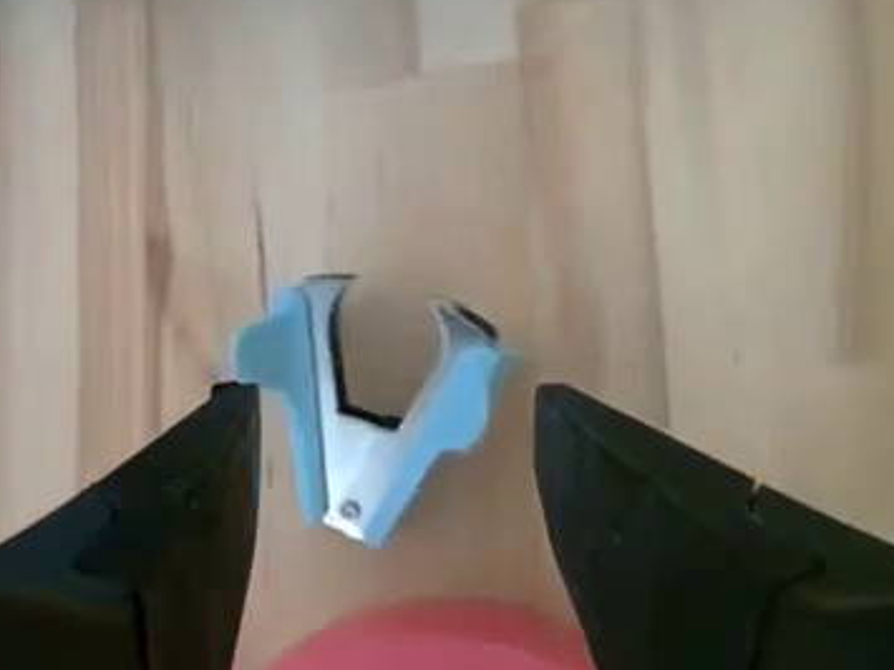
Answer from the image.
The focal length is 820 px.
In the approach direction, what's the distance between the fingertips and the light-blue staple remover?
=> About 2 inches along the axis.
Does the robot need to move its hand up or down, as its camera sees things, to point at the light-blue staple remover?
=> Down, in the image.
